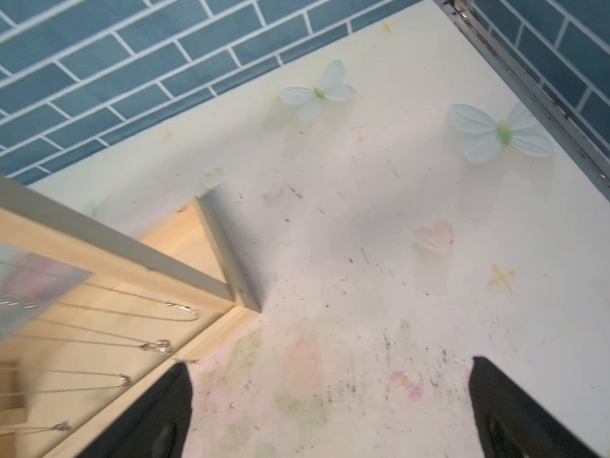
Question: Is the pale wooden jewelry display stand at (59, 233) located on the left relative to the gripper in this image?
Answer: yes

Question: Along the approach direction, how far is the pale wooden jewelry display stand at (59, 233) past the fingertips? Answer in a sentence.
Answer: Depth-wise, along the approach, the pale wooden jewelry display stand at (59, 233) lies in front of the fingers by 6.5 cm.

